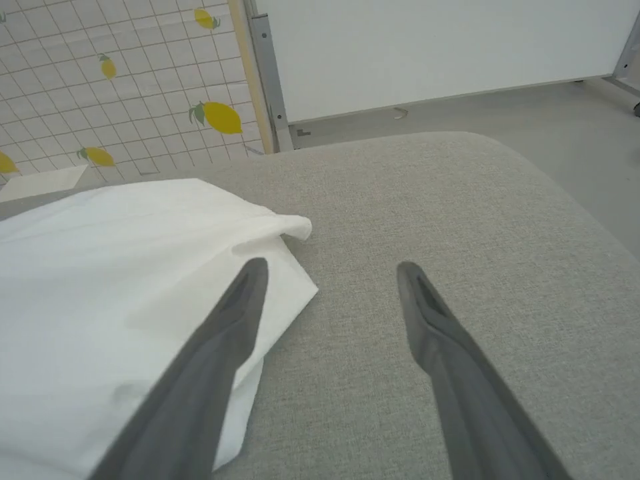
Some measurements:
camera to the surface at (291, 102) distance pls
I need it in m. around 1.003 meters
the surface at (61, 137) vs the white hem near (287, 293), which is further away the surface at (61, 137)
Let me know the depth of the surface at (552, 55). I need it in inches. around 39.6 inches
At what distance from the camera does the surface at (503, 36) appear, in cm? around 94.9 centimeters
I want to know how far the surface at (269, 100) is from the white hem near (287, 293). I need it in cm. around 86.5 centimeters
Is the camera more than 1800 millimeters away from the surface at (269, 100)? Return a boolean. false
